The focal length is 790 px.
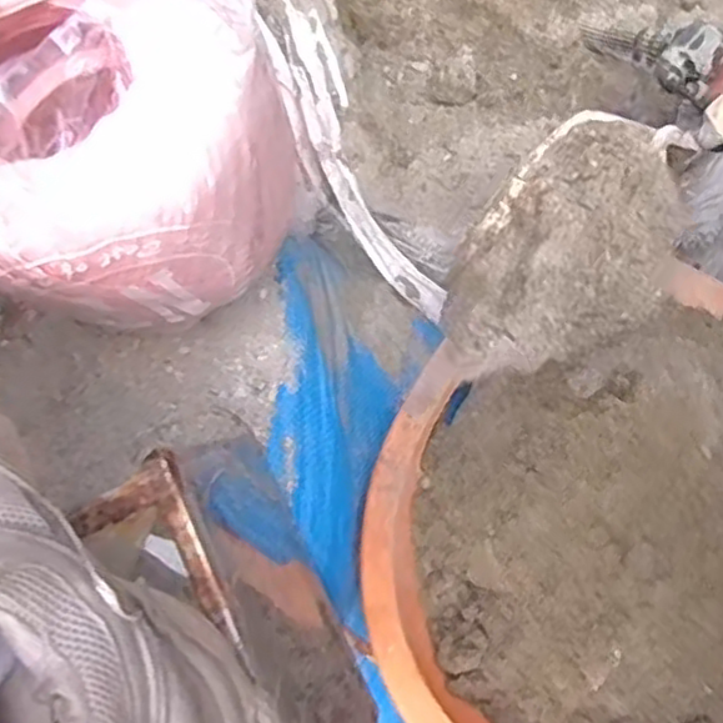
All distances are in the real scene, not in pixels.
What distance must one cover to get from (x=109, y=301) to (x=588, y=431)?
1.014 ft

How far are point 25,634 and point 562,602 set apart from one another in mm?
398

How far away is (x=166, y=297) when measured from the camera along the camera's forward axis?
1.340 ft

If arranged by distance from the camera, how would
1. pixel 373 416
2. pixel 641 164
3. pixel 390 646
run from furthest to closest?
pixel 373 416 → pixel 390 646 → pixel 641 164

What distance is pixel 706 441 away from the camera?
55.0 centimetres

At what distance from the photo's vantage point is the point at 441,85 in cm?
64.3

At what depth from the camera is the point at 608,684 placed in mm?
555

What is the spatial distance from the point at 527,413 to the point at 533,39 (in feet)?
0.99

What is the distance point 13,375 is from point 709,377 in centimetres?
45.5

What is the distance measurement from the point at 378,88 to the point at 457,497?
341 millimetres

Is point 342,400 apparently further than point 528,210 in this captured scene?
Yes

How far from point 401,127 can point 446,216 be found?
0.08m

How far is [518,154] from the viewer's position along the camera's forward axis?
1.982 ft

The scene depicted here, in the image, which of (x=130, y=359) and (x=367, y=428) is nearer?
(x=130, y=359)

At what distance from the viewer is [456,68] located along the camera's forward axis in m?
0.64

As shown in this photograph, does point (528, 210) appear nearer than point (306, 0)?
Yes

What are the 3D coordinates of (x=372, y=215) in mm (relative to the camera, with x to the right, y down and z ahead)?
(11, -118, 636)

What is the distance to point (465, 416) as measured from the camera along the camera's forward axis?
0.62 meters

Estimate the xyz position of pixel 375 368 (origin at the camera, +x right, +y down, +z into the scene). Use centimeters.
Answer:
(1.4, 0.4, 63.8)

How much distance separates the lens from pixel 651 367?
1.752ft

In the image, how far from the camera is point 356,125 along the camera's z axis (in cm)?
60.1

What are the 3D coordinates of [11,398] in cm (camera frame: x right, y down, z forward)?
(-19.9, 1.8, 51.3)

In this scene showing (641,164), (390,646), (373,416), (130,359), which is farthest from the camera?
(373,416)
